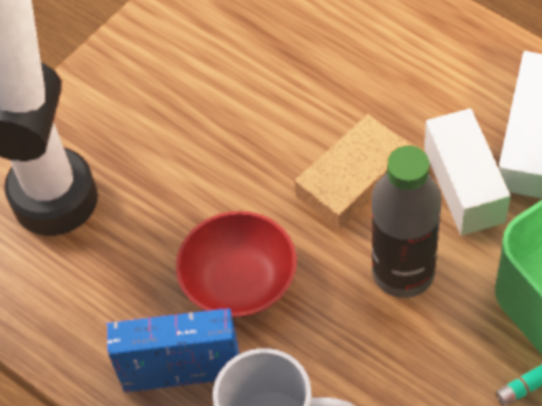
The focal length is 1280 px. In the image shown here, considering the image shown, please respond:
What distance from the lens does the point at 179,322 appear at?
3.116 ft

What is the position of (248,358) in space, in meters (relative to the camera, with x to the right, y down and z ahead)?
(-0.016, 0.113, 0.933)

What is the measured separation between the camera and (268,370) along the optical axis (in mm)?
954

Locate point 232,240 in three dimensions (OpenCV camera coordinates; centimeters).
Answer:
(-3.1, 3.0, 105.5)

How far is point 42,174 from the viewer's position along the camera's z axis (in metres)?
1.025

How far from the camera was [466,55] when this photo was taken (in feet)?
3.776

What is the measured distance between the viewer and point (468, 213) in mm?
1025

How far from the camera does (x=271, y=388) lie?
98.3 centimetres

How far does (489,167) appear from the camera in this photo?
103.5 cm

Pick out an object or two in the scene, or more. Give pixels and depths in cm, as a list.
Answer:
- battery [526,383]: 96.5 cm
- box [171,349]: 94.4 cm
- bowl [237,263]: 105.0 cm

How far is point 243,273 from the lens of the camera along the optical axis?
1045mm
